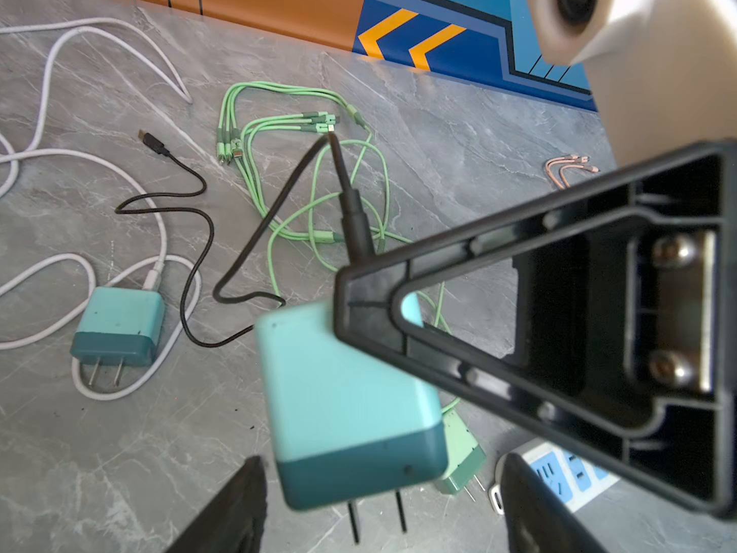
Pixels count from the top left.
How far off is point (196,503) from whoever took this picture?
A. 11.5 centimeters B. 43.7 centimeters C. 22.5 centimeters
C.
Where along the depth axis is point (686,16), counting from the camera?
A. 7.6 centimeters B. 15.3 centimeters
A.
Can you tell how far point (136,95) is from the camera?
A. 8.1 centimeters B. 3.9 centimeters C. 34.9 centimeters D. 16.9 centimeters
C.
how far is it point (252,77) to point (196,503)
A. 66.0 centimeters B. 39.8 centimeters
B.
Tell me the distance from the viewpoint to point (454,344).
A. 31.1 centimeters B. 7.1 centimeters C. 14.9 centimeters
B.
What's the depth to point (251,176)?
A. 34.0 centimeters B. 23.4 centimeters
A.
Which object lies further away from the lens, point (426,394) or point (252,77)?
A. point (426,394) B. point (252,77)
B.
